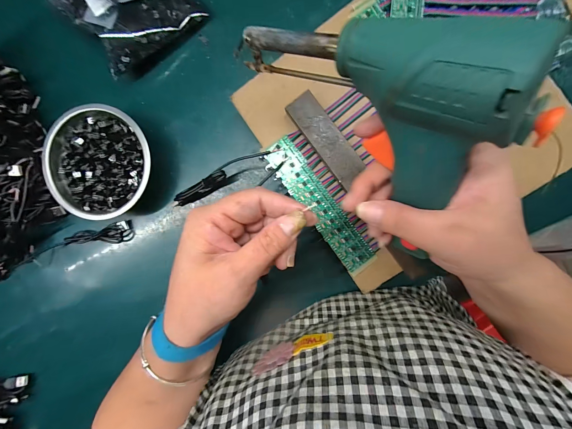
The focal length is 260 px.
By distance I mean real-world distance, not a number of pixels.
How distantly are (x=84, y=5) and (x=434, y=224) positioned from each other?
1.433 ft

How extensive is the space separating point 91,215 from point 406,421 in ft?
1.173

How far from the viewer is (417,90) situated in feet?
0.363

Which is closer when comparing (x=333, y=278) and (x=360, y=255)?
(x=360, y=255)

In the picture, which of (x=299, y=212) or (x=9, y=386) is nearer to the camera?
(x=299, y=212)

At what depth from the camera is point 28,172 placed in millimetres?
312

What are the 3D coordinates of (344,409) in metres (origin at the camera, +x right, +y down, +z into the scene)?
(0.036, 0.120, 0.158)

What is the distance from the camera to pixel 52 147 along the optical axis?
0.304m

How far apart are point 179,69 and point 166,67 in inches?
0.66

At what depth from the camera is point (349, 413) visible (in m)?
0.155

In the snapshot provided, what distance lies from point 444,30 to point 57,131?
39.1cm

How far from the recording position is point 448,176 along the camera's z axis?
139 mm

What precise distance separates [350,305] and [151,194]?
282mm

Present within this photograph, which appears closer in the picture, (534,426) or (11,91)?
(534,426)

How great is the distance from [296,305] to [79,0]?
1.450 feet

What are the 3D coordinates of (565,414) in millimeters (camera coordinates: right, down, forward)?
(159, 114, 146)

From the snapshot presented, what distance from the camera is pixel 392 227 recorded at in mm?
158

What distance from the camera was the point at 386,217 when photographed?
0.159 m

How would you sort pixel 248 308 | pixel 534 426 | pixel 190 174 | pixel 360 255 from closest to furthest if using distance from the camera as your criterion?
1. pixel 534 426
2. pixel 360 255
3. pixel 248 308
4. pixel 190 174

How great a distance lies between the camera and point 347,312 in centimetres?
27.1

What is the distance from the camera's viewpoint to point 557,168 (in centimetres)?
24.5

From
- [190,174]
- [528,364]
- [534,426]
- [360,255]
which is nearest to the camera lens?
[534,426]

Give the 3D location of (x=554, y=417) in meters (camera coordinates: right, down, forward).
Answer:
(0.150, 0.114, 0.143)
